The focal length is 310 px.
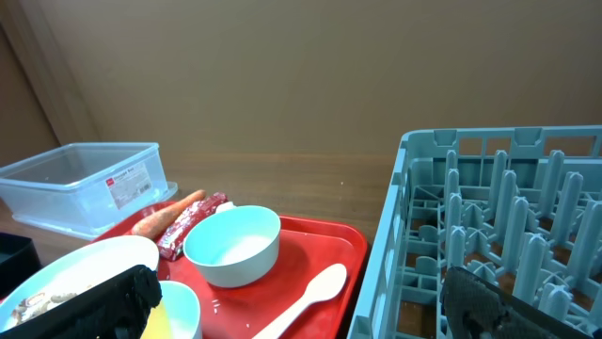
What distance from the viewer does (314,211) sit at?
1.561 ft

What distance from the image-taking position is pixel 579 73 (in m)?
0.453

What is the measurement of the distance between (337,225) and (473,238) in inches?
6.24

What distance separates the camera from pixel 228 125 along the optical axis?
0.739m

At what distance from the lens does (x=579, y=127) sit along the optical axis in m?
0.357

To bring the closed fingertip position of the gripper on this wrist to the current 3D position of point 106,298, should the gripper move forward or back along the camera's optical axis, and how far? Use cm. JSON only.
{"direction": "back", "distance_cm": 2.2}

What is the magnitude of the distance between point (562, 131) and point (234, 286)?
426mm

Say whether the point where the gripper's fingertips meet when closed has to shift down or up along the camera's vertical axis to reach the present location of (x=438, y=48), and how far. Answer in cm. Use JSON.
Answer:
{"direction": "up", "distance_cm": 23.5}

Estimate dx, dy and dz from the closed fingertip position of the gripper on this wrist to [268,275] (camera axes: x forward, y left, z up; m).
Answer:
(0.266, 0.035, -0.092)

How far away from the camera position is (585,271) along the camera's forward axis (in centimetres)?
25.6

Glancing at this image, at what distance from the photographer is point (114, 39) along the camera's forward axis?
2.459 feet

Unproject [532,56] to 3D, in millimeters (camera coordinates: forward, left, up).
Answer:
(465, -361, 171)

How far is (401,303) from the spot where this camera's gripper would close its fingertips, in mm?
246

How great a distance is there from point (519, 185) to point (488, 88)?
0.193 meters

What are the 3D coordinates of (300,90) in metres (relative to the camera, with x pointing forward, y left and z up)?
(0.632, -0.005, 0.160)

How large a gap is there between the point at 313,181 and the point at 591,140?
1.275ft

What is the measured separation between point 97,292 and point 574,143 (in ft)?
1.658

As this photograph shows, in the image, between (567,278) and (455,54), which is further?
(455,54)

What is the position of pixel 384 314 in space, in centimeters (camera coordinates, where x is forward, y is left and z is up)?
(21.4, -6.1, -10.3)

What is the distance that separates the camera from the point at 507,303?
0.069 m

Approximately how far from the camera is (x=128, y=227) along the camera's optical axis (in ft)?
1.678

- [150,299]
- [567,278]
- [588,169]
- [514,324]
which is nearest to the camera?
[514,324]

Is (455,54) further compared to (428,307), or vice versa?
(455,54)

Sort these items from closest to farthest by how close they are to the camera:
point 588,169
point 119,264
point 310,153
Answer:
1. point 588,169
2. point 119,264
3. point 310,153

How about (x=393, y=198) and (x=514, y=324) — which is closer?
(x=514, y=324)

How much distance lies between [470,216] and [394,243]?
152 millimetres

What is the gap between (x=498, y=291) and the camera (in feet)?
0.244
